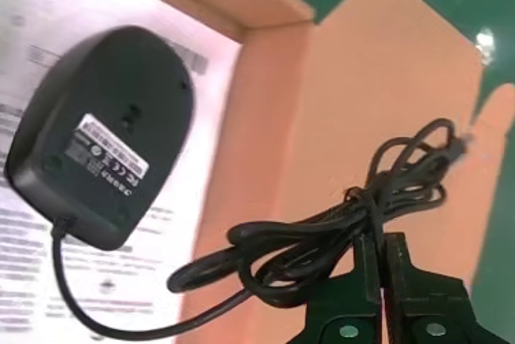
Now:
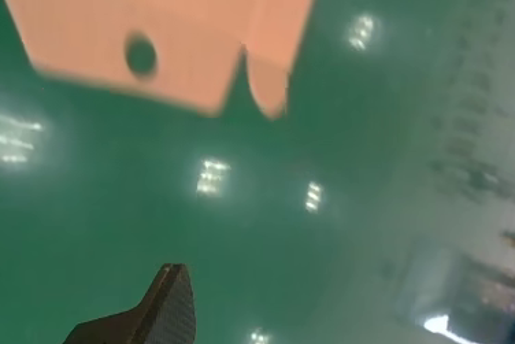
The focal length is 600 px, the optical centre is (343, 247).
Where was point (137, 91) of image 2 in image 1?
out of view
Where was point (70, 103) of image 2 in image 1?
out of view
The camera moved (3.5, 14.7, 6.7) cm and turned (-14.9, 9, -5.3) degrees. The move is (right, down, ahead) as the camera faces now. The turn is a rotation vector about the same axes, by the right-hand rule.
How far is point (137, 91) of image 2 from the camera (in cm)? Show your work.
Match in image 1: out of view, so can't triangulate
Depth by eye ≈ 34.0 cm
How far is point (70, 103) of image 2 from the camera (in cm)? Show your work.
Match in image 1: out of view, so can't triangulate
Depth by eye ≈ 30.6 cm
